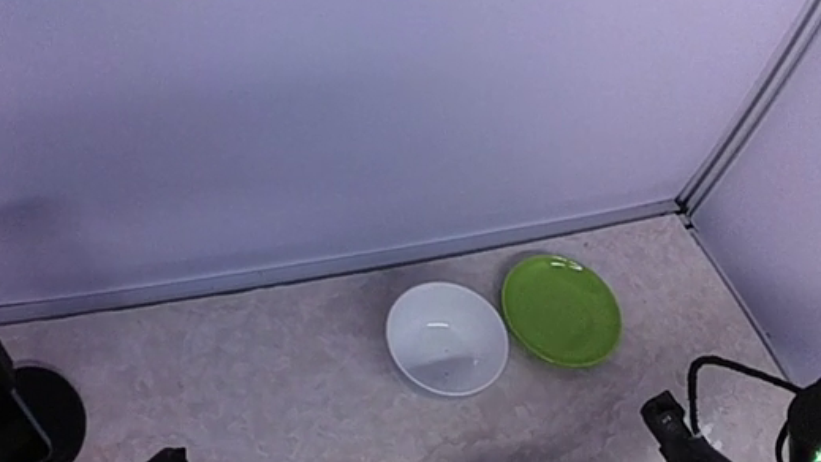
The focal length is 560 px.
> How wide does the green plate measure?
The true width of the green plate is 14.9 centimetres.
> Would you mind estimating how wide the white bowl is?
The width of the white bowl is 11.8 centimetres.
> Distance of the green plate from the lens?
The distance between the lens and the green plate is 63.0 centimetres.
> What is the distance between the camera and the white bowl?
The white bowl lies at roughly 55.3 centimetres from the camera.
